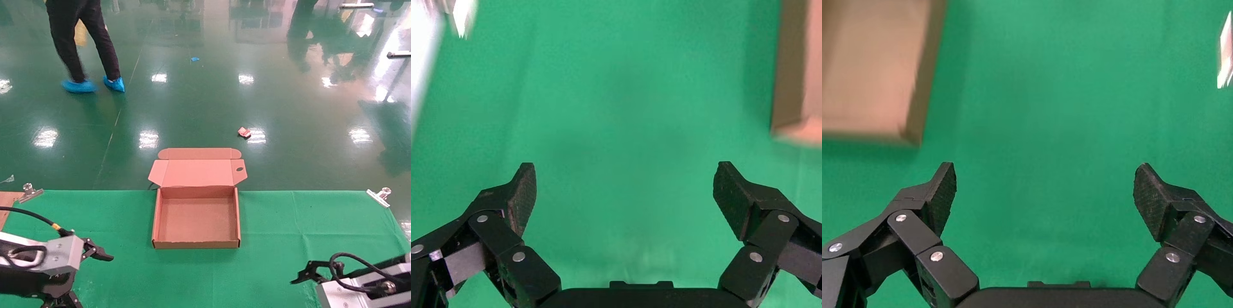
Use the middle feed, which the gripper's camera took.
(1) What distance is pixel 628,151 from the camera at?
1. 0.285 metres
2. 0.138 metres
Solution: 1
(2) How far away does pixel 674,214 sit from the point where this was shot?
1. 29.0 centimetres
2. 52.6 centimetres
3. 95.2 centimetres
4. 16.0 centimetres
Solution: 1
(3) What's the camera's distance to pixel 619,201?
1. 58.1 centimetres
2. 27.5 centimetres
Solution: 2
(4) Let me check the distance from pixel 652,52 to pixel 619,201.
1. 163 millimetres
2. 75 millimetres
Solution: 1
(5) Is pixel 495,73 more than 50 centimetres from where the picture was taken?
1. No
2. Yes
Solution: 1
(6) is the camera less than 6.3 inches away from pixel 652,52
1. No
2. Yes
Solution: 1
